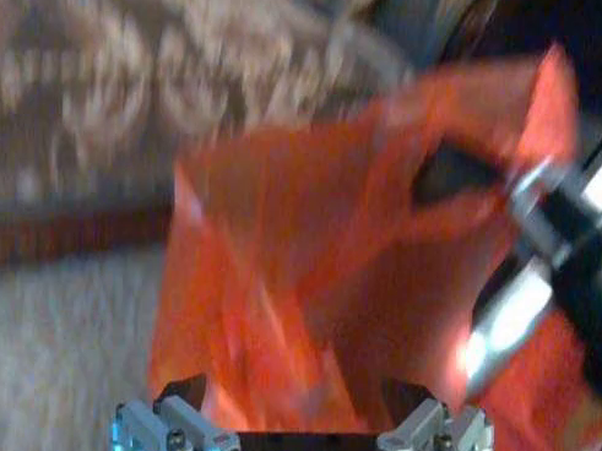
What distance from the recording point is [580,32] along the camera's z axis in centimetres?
55.8

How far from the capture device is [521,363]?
0.56 metres

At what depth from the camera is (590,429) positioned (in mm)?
492

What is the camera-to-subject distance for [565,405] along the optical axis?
0.52 meters

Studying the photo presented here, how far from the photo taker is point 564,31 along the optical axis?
572 mm

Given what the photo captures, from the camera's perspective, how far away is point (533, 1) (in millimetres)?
594
